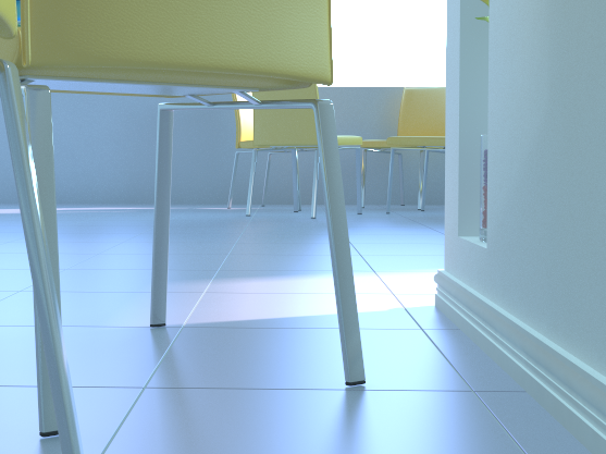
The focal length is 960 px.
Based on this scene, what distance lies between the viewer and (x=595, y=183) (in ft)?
2.81

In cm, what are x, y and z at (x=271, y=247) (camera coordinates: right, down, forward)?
(-9, 6, 281)

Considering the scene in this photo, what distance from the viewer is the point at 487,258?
130cm

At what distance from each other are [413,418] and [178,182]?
5.02 metres

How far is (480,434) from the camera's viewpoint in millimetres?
879

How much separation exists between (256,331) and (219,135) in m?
4.53

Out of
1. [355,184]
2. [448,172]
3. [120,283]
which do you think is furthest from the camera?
[355,184]

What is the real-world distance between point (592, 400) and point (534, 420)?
119 mm

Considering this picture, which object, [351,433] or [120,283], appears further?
[120,283]

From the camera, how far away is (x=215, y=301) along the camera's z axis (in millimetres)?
1706

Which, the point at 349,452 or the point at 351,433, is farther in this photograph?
the point at 351,433

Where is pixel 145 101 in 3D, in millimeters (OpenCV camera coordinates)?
(-963, -764, 5825)

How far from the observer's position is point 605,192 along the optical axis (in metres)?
0.83

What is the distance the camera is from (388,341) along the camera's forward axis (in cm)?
133

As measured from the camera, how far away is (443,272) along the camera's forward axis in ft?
5.32

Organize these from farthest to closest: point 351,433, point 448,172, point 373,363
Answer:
1. point 448,172
2. point 373,363
3. point 351,433

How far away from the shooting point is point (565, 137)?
37.2 inches

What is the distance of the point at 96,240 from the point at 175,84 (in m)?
2.07

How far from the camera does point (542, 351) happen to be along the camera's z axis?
99 cm

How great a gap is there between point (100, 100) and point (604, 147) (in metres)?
5.25

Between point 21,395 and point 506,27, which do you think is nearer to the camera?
point 21,395

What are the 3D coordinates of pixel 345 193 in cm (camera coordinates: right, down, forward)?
(26, -21, 588)

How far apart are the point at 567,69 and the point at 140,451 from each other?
0.53 metres
